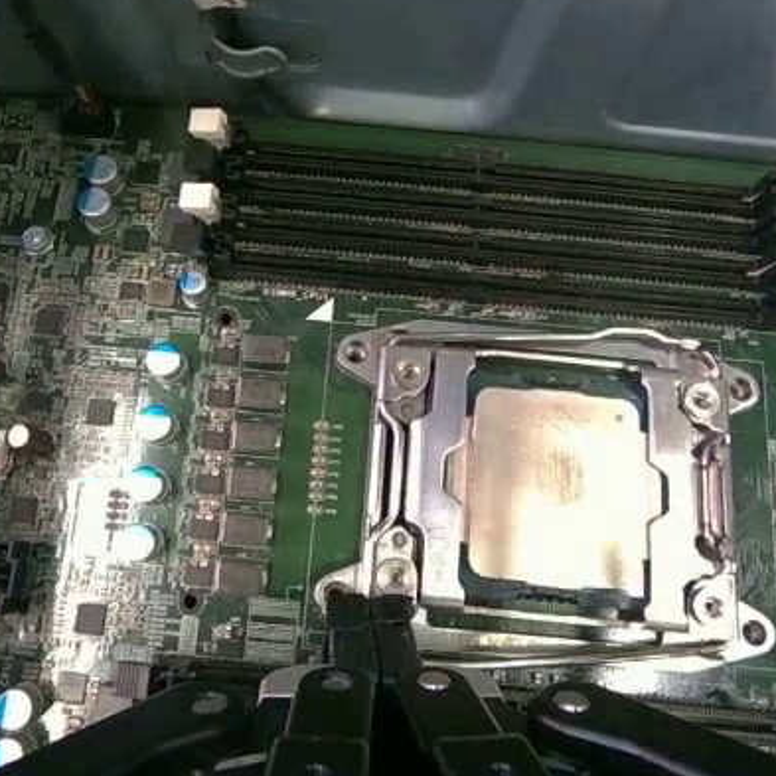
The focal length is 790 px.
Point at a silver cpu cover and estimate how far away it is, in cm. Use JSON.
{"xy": [415, 439], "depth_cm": 18.0}
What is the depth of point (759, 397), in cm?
18.9
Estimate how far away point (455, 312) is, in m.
0.193
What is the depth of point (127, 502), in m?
0.179
